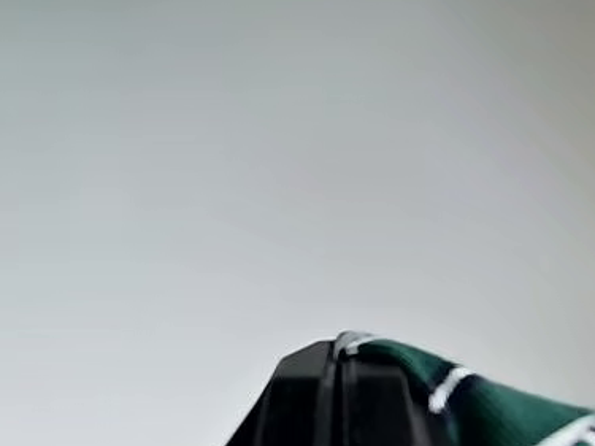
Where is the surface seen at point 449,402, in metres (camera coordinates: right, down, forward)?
(0.024, 0.028, 0.071)

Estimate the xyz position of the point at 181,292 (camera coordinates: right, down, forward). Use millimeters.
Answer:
(-136, 83, 571)

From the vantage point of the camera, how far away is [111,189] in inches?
23.20

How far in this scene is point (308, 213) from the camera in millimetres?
634

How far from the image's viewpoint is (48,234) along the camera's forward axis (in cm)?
56.2

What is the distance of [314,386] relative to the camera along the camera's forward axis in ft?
0.24

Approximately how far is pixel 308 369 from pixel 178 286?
0.52 meters

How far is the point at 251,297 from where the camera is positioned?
0.59 meters

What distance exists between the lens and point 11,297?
53.6 centimetres

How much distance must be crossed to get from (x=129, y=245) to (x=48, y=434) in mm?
220

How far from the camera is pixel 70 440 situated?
19.82 inches

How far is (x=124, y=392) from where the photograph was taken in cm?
52.7

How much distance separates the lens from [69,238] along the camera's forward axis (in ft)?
1.85

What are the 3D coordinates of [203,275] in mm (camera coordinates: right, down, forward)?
(-112, 64, 582)
